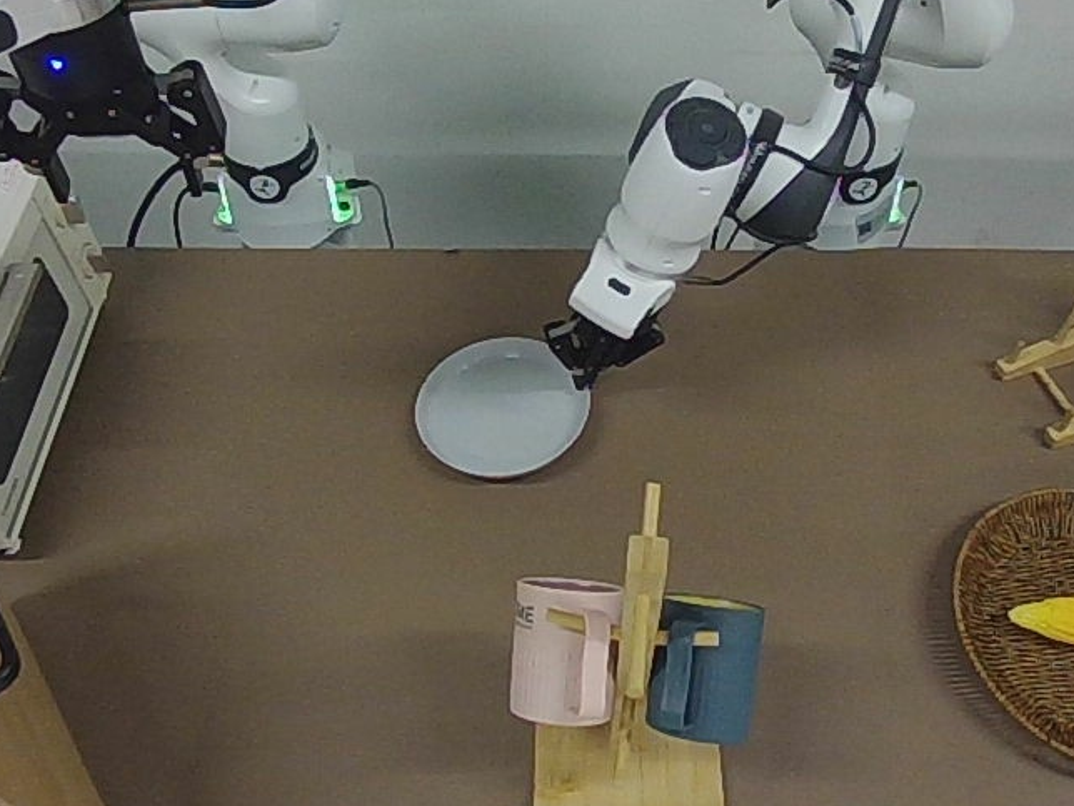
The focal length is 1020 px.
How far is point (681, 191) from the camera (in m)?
0.819
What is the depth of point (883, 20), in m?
0.855
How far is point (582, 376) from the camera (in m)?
1.074
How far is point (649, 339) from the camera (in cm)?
104.6
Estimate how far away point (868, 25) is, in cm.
85.6
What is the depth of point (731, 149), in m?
0.811
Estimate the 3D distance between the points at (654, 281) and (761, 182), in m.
0.125
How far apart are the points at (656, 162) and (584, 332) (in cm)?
22.5
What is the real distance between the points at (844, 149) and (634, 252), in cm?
20.4
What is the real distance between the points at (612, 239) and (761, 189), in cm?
13.6
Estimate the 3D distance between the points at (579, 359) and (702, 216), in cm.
25.6
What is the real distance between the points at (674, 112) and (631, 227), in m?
0.105
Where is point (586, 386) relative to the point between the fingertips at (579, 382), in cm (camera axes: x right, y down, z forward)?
0.7, 0.4, -1.1
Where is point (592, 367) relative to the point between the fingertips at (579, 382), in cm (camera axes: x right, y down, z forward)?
1.4, -1.4, -3.1
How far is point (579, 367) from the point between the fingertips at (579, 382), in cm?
4.1
